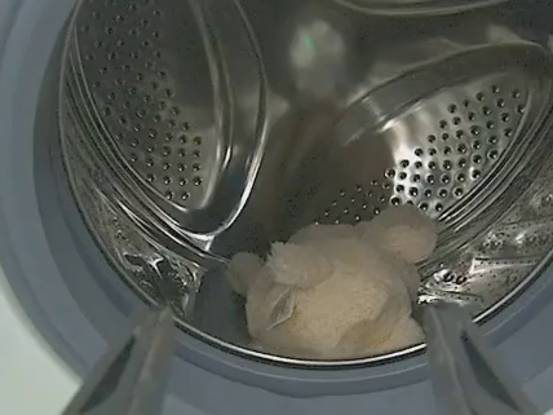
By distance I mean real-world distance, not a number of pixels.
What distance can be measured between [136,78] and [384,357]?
0.39 meters

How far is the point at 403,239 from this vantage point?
580mm

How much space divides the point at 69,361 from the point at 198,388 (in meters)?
0.08

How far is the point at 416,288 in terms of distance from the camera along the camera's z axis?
55.9cm

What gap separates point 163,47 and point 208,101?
6.6 centimetres

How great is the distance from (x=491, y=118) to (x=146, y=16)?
0.36 m

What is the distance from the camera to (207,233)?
71.1cm

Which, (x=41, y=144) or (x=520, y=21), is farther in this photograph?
(x=520, y=21)

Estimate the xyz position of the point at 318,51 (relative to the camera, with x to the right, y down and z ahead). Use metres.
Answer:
(0.040, -0.153, 0.648)

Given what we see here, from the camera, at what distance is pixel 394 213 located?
2.017 ft

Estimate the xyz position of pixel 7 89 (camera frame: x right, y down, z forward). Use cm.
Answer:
(-11.1, -4.7, 27.1)

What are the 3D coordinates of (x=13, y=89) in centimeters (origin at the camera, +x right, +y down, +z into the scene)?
(-10.8, -4.7, 27.2)

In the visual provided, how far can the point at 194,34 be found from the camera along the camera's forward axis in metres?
0.63

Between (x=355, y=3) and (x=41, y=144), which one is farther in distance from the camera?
(x=355, y=3)

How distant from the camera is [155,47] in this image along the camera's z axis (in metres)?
0.63

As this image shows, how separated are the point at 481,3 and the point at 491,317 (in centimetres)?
36.9

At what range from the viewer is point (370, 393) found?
15.38 inches

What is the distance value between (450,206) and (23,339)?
0.49 metres

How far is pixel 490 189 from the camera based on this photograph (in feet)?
2.26

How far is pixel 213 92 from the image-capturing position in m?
0.66
